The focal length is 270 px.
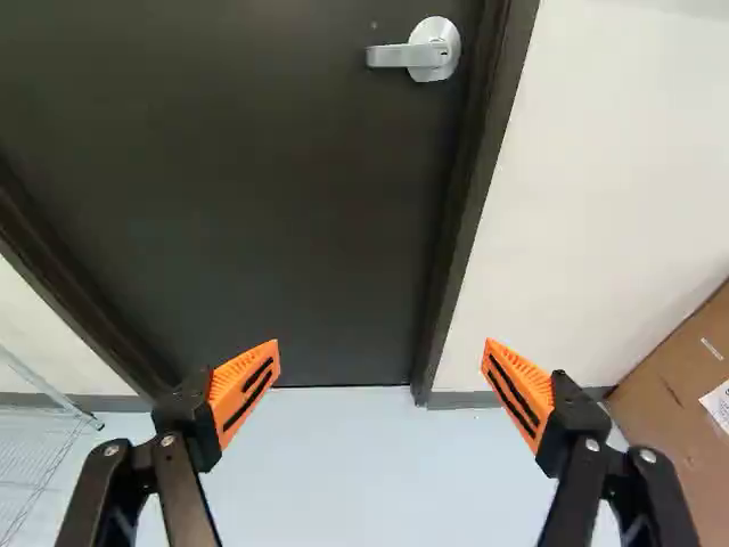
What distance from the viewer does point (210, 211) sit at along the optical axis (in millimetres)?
596

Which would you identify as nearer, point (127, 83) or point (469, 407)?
point (127, 83)

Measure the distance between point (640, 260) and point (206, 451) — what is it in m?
0.837

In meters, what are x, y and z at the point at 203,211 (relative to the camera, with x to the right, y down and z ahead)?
(-0.374, -0.165, 0.596)

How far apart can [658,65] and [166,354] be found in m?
1.370

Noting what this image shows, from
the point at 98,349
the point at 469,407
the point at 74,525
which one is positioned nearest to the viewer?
the point at 74,525

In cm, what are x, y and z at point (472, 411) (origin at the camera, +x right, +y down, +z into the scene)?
(35.7, 45.4, 97.7)

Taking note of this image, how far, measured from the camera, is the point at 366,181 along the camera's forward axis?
560 millimetres

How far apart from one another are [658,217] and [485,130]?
421mm

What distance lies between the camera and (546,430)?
0.375 ft

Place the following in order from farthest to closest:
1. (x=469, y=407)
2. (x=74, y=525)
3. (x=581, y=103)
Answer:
(x=469, y=407), (x=581, y=103), (x=74, y=525)

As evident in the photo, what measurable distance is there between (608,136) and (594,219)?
6.19 inches

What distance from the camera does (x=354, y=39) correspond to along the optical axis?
42.2cm

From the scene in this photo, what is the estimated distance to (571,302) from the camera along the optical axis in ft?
2.239

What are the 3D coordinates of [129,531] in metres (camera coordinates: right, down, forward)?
(-0.086, 0.087, 0.092)

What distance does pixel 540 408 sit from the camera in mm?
119

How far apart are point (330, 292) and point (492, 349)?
2.006 feet

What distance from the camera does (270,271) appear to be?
0.701m

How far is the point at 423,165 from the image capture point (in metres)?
0.541

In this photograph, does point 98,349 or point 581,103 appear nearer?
point 581,103

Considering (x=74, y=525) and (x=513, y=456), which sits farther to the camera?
(x=513, y=456)

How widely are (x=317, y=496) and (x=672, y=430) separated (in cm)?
103.6

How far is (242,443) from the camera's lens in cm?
88.9
